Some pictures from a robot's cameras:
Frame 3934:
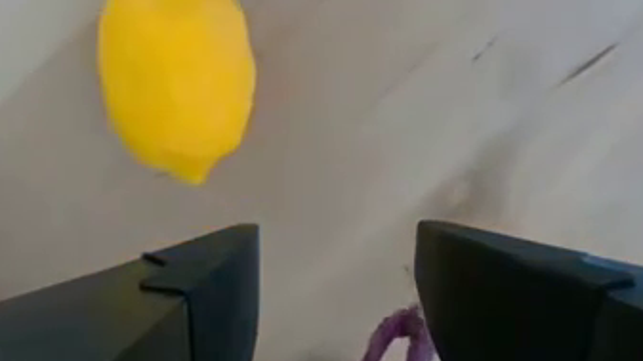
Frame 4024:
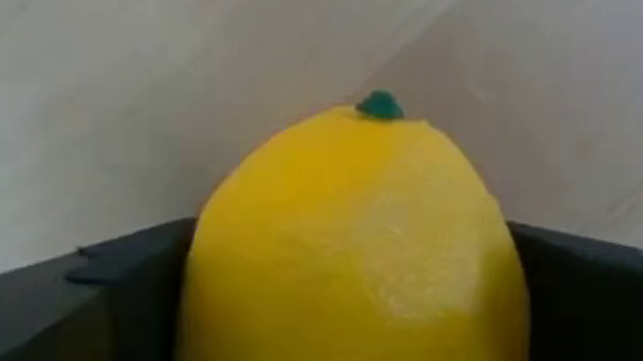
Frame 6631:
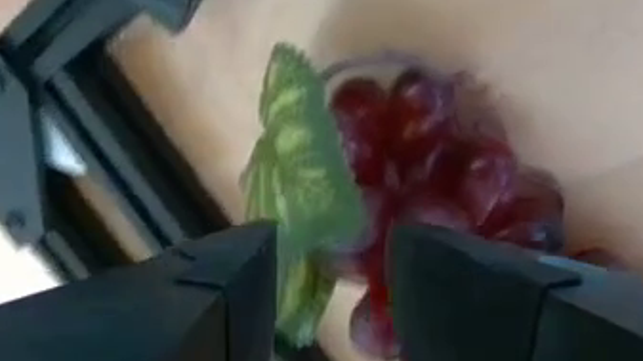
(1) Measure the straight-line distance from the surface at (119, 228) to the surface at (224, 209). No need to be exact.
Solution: 48 mm
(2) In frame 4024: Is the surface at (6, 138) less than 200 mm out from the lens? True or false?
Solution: true
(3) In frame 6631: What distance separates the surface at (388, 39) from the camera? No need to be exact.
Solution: The camera is 158 mm from the surface at (388, 39).
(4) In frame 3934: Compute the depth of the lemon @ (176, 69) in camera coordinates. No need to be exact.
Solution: I'd say 174 mm.
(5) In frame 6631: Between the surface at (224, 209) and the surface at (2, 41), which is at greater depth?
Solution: The farther one is the surface at (224, 209).
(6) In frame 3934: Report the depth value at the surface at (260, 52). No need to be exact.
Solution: The camera is 223 mm from the surface at (260, 52).
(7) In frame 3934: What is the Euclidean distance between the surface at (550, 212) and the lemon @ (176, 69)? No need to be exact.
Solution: It's about 196 mm.
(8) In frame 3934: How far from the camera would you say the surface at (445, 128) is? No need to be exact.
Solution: Approximately 260 mm.
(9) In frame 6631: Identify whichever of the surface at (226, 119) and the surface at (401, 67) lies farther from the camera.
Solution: The surface at (226, 119), by depth.
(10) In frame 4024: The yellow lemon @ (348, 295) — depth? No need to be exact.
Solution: Depth: 74 mm.
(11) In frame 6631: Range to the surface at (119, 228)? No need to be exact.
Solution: Estimated at 230 mm.
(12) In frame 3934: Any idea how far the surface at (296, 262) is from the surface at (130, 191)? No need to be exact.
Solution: I get 76 mm.
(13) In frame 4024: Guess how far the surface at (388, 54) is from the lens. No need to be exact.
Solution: The camera is 98 mm from the surface at (388, 54).
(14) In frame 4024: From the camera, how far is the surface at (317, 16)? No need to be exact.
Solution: Maybe 95 mm.
